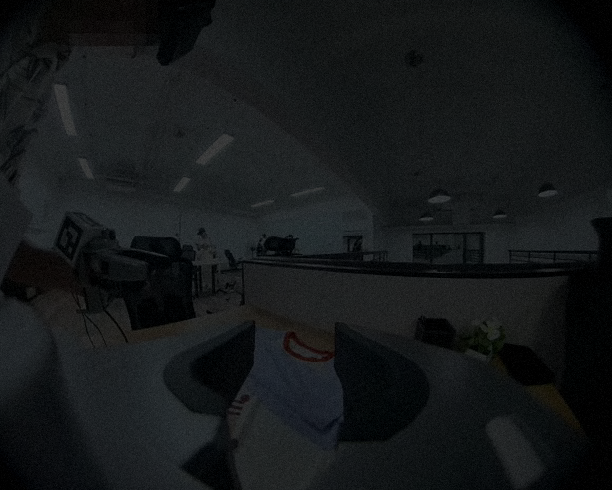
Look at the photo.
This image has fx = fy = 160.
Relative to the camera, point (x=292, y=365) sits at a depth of 359mm.
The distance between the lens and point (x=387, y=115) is 2243mm.
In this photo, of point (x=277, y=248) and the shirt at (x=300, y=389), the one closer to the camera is the shirt at (x=300, y=389).
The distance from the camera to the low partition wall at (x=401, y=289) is 441mm.
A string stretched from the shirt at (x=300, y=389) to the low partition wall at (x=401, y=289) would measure 388mm.
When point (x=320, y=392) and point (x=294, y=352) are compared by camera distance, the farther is point (x=294, y=352).
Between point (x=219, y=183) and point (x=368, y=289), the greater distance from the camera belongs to point (x=219, y=183).
